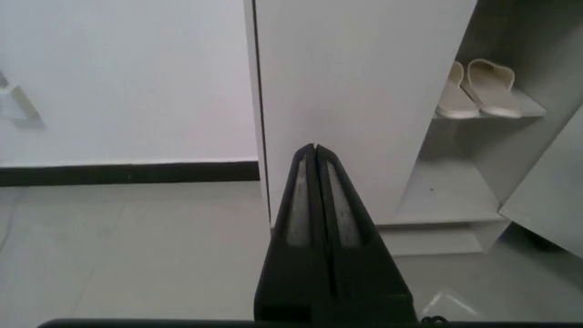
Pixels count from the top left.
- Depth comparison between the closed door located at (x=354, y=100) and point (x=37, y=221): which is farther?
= point (x=37, y=221)
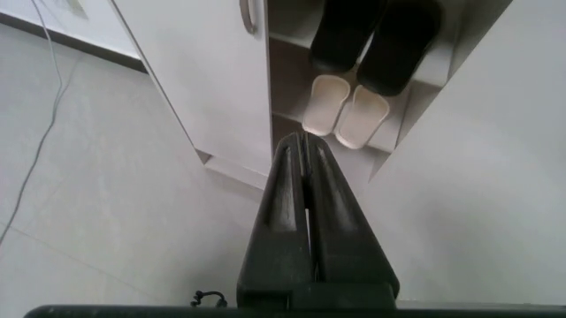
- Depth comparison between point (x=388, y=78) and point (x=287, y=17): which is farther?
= point (x=287, y=17)
